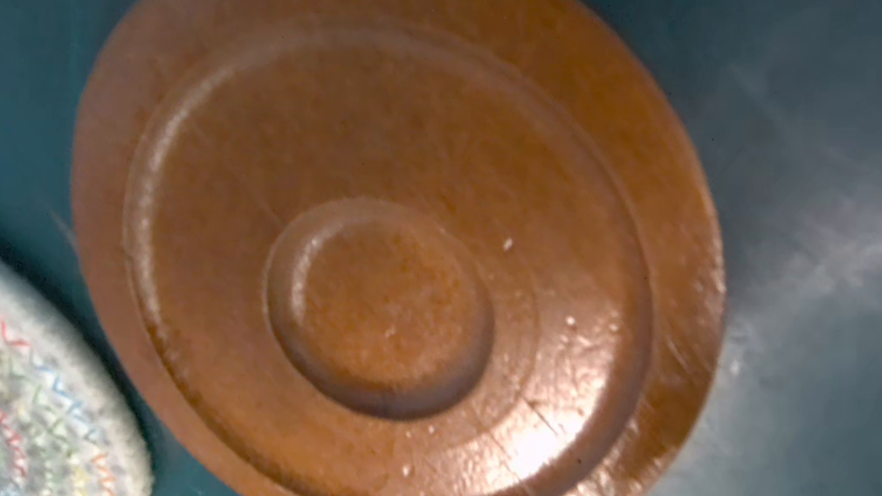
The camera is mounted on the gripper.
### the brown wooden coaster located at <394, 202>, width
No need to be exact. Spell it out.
one hundred nine millimetres

